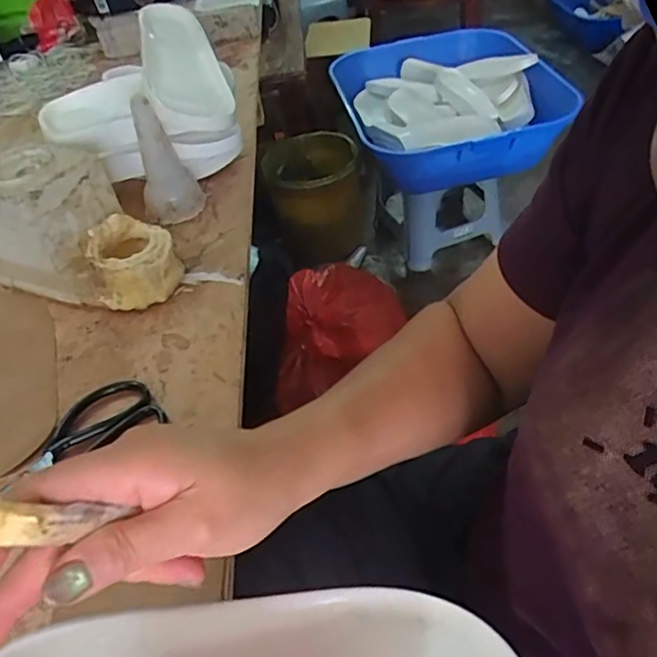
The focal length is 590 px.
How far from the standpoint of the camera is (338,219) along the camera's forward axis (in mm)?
1654

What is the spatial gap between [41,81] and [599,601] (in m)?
1.229

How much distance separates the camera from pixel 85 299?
1.977 ft

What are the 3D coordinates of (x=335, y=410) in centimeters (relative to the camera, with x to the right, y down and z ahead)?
(0.4, 4.6, 33.4)

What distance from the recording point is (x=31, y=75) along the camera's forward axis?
113.4 centimetres

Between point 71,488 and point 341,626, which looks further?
point 341,626

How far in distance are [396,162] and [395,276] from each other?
18.20 inches

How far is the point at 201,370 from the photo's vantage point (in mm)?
527

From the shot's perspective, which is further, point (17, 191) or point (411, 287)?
point (411, 287)

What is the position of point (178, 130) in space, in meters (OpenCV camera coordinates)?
(-0.169, -0.224, 0.668)

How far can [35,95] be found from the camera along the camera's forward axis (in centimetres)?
106.5

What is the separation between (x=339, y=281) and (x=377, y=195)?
58.8 centimetres

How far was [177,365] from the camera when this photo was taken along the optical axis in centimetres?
53.5

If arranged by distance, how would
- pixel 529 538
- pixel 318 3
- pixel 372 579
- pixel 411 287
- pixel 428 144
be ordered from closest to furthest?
pixel 529 538 → pixel 372 579 → pixel 428 144 → pixel 411 287 → pixel 318 3

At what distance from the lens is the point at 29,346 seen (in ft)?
1.898

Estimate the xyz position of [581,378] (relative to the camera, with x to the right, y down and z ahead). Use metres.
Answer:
(0.108, 0.021, 0.251)

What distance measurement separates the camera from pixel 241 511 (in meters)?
0.252

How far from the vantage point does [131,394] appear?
1.659ft

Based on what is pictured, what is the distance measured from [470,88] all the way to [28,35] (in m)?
1.013

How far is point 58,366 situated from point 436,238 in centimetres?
125.0

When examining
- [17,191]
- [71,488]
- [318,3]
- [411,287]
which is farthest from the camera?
[318,3]

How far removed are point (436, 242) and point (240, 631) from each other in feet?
4.741
